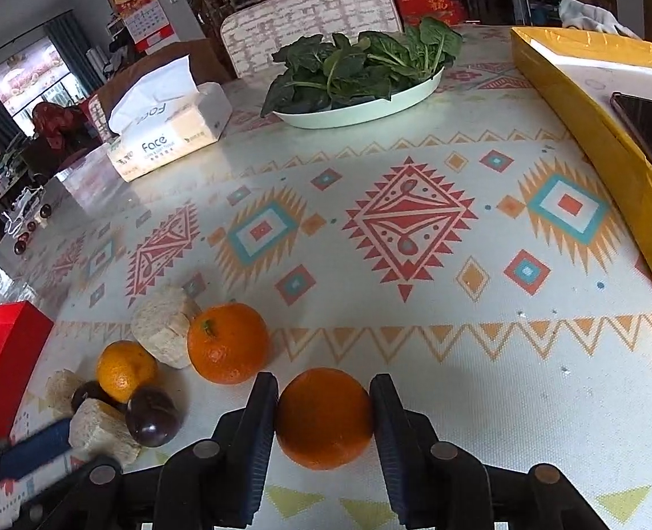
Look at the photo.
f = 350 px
Operator: which one is more distant the point at column 465, row 292 or the point at column 552, row 149
Robot: the point at column 552, row 149
Operator: which one is more distant the point at column 557, row 314 or the point at column 179, row 280
Robot: the point at column 179, row 280
Operator: which one is more distant the point at column 161, row 33 or the point at column 427, row 266
Robot: the point at column 161, row 33
Operator: What is the distance between the camera and the point at column 506, row 329? Use centimetres.
Robot: about 12.8 centimeters
Operator: How far apart are the point at column 552, row 149 and the point at column 179, row 280 in real space, point to point? Use centimetres.
Robot: about 26.4 centimeters
Operator: So how far is the point at column 427, row 266 from the point at column 161, row 33? Use centimetres.
Robot: about 280.9 centimeters
Operator: In the actual world, the point at column 465, row 292 is how far from the point at column 557, row 314? Use centimetres.
Robot: about 4.3 centimeters
